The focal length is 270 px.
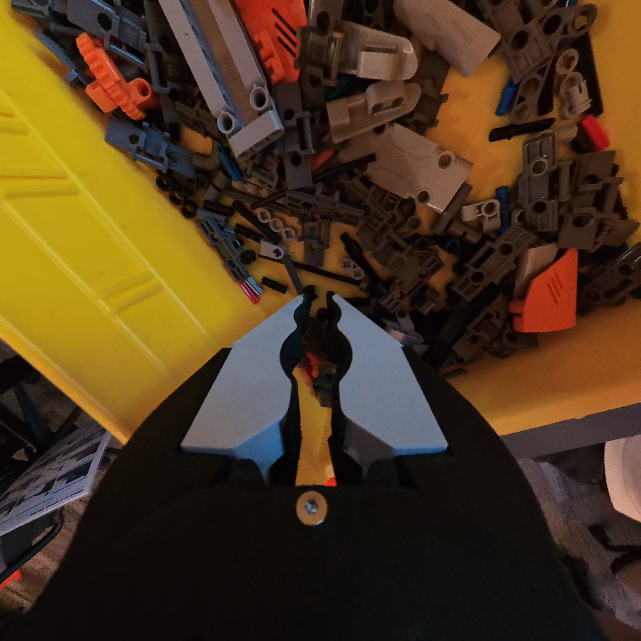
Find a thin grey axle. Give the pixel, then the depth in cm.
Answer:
(294,273), 15.2 cm

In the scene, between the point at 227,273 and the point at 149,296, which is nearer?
the point at 149,296

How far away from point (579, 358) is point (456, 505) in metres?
0.121

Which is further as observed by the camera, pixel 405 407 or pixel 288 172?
pixel 288 172

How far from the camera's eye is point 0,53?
10.1 cm

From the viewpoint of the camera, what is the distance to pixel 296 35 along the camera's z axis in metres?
0.097

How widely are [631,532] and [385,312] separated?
1871 millimetres

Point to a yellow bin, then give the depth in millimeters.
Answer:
(86, 241), 102 millimeters

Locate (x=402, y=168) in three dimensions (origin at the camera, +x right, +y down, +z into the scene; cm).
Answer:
(3.7, -6.9, 12.1)

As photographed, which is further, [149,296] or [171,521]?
[149,296]

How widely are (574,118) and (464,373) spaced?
0.124m

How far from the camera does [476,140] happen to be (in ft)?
0.394

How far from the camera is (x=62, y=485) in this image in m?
0.686

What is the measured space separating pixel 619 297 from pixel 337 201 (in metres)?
0.143

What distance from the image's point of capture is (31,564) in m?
2.632

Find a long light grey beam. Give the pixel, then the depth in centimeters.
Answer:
(225,76), 10.7 centimeters

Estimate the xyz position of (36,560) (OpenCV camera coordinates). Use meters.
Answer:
(-2.702, 2.280, 2.560)

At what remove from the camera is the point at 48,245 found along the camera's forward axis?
9.2 centimetres

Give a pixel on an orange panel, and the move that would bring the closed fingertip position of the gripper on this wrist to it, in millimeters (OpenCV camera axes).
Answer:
(545, 298), offset (108, 4, -25)

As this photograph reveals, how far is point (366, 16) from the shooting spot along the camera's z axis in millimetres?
97

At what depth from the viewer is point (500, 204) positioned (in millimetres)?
126
